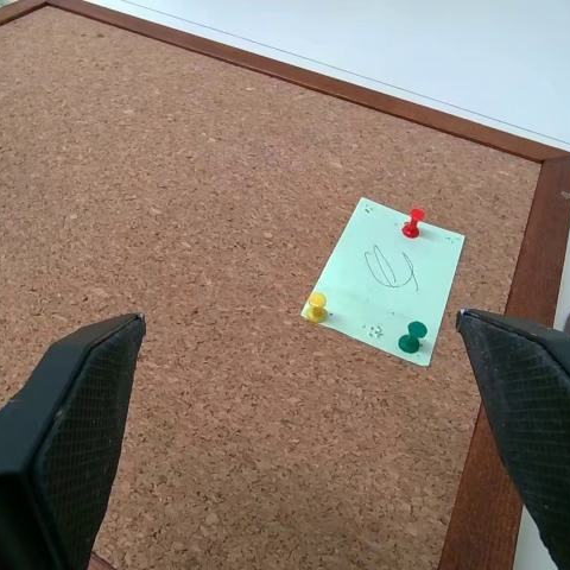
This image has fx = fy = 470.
Operator: How far does the green pin lie from the point of view of this shot? Tell me briefly.
Robot: Around 0.171 metres.
Operator: How wide is the green note at (384, 282), so I know how far to open the claw? Tell me briefly.
Robot: About 0.051 metres, judging by the image.
Operator: Judging from the image, how far is the green pin at (410, 341) from the red pushpin at (410, 228)? Tell me briefly.
Robot: About 0.063 metres.
